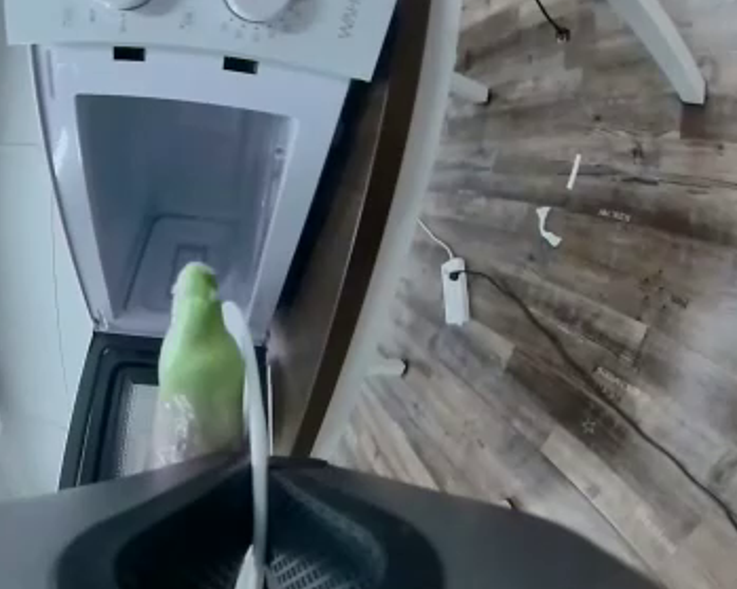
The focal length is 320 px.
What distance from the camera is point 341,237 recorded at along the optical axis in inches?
10.67

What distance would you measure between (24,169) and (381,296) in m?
2.80

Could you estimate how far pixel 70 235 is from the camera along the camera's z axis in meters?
0.22

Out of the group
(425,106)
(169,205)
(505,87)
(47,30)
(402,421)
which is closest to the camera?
(47,30)

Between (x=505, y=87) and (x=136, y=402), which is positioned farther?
(x=505, y=87)

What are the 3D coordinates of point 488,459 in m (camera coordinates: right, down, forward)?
(0.398, 0.501, 0.976)

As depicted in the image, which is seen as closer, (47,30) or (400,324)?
(47,30)

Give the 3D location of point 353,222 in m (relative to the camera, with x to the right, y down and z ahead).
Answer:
(-0.010, -0.056, 0.250)

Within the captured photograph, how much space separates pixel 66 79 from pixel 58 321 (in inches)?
110.78

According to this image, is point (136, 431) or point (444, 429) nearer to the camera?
point (136, 431)

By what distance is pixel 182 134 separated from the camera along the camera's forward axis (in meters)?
0.40

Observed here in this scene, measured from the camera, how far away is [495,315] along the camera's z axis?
3.465ft

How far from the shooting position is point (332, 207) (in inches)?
11.60

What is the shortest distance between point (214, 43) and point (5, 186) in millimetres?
2822

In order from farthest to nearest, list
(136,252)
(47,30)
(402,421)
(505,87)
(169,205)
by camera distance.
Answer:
(402,421) → (505,87) → (169,205) → (136,252) → (47,30)

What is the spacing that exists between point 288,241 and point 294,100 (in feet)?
0.45

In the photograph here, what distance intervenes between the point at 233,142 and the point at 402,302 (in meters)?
1.17

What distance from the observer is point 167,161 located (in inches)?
16.60

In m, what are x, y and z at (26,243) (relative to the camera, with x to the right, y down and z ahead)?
(-2.513, -0.409, 1.479)

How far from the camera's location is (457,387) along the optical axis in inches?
45.50

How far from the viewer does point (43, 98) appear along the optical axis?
0.427 feet

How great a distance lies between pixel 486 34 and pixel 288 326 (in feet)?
4.49

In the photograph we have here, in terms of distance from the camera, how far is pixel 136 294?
35.4 centimetres
